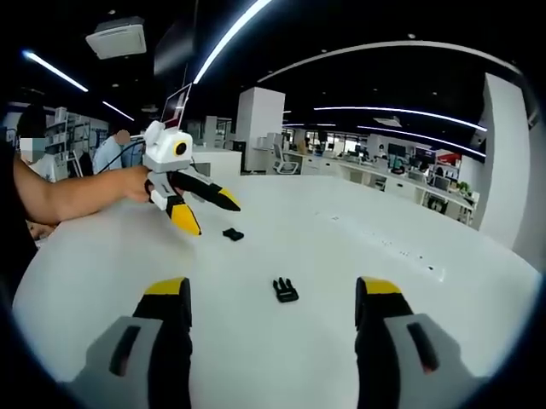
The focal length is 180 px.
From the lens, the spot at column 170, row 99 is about 808 millimeters away.
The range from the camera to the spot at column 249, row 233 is 308 millimeters.
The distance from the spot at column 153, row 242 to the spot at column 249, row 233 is 163 millimeters.
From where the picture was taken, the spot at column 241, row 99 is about 4550 millimeters away.
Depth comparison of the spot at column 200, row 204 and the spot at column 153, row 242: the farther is the spot at column 200, row 204.
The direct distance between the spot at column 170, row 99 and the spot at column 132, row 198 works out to 885 millimeters.
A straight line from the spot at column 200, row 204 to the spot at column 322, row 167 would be 2596 millimeters long.
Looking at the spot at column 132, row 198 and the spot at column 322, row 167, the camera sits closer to the spot at column 132, row 198.
